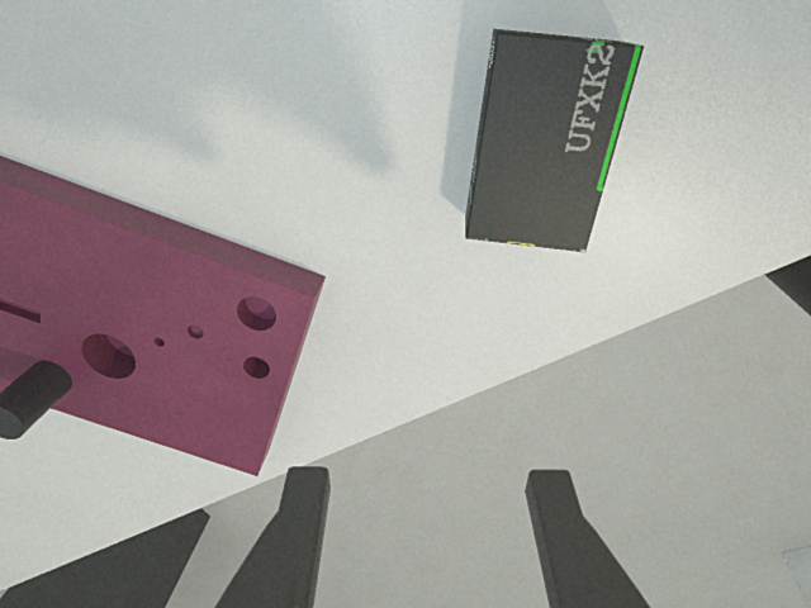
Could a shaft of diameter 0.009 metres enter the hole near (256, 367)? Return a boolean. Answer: true
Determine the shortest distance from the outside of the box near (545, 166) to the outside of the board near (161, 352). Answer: around 0.069 metres
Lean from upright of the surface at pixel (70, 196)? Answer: around 0°
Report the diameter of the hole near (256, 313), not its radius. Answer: around 0.018 metres
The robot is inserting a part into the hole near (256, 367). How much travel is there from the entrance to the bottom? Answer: around 0.013 metres
